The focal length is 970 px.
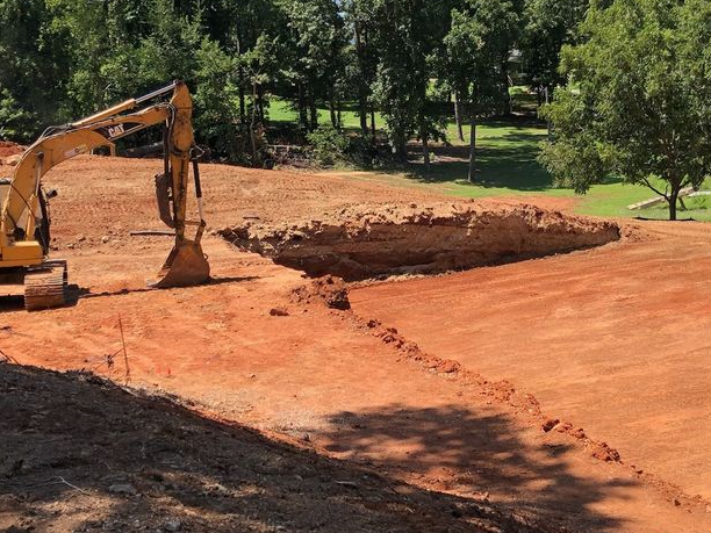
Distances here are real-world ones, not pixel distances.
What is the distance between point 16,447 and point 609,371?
32.1 ft

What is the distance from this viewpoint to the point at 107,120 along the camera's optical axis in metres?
17.6

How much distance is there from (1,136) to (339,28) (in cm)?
1556

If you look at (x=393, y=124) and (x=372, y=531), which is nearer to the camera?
(x=372, y=531)

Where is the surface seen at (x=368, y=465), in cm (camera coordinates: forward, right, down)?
(1073, 16, 214)

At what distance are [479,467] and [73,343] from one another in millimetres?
7474

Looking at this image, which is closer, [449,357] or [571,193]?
[449,357]

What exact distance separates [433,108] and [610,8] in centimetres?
1382

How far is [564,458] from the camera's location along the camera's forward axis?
11.4 m

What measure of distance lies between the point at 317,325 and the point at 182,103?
4657mm

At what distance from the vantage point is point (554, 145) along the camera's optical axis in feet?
105

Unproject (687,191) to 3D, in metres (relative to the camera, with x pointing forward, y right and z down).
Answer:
(41.11, 14.40, -3.27)

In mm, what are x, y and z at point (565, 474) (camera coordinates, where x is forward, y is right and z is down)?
(10919, 2354, 2317)

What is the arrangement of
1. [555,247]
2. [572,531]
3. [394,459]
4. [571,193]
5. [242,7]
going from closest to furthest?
[572,531]
[394,459]
[555,247]
[571,193]
[242,7]

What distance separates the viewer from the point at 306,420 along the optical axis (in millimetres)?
12481

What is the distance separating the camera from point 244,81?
157ft

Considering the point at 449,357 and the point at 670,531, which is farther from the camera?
the point at 449,357

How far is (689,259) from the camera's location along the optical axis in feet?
72.5

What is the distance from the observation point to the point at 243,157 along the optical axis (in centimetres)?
4547

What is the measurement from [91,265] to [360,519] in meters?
15.6

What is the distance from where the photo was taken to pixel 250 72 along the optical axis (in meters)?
47.9

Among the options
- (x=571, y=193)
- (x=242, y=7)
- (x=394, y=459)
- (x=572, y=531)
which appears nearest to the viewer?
(x=572, y=531)

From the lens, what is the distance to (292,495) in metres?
7.53
